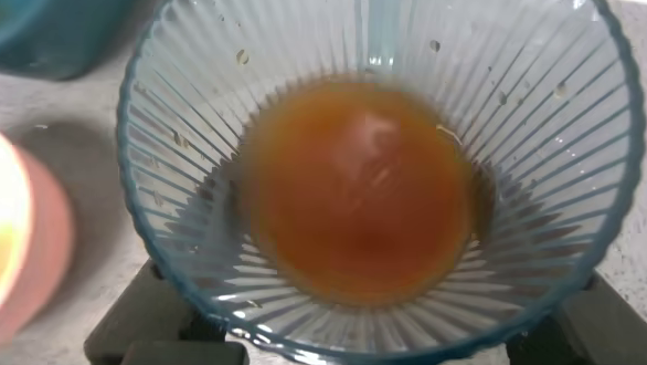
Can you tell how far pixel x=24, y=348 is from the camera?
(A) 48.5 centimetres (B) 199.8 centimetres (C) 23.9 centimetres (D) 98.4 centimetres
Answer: C
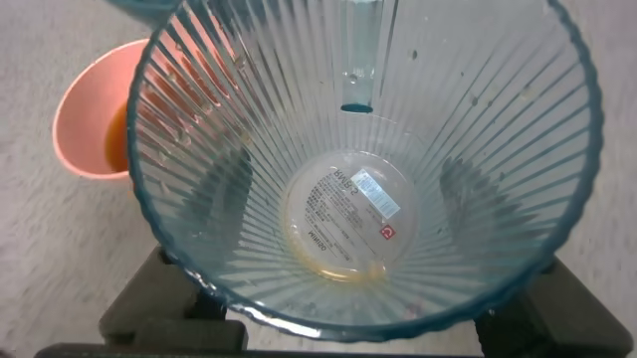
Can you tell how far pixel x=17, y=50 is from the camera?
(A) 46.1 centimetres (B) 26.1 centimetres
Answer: A
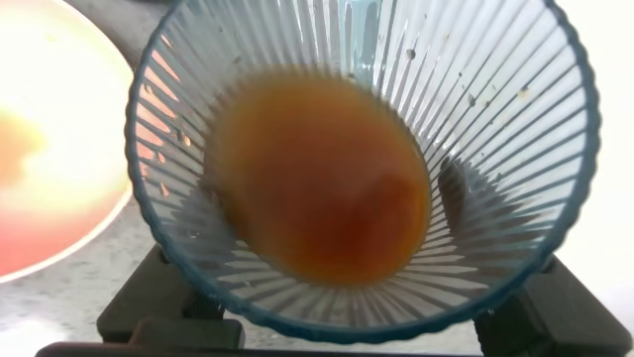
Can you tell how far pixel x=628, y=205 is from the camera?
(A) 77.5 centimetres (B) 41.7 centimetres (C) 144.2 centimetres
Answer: B
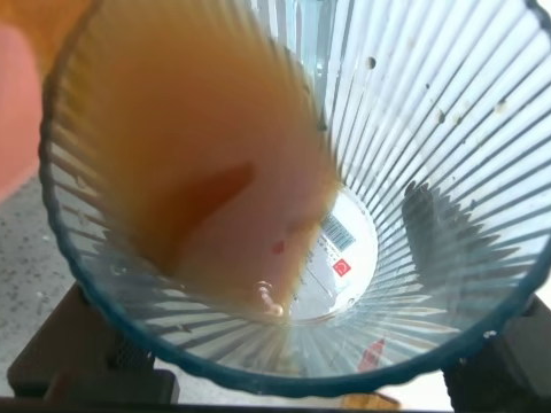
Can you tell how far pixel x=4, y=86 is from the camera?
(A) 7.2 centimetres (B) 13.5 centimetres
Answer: B
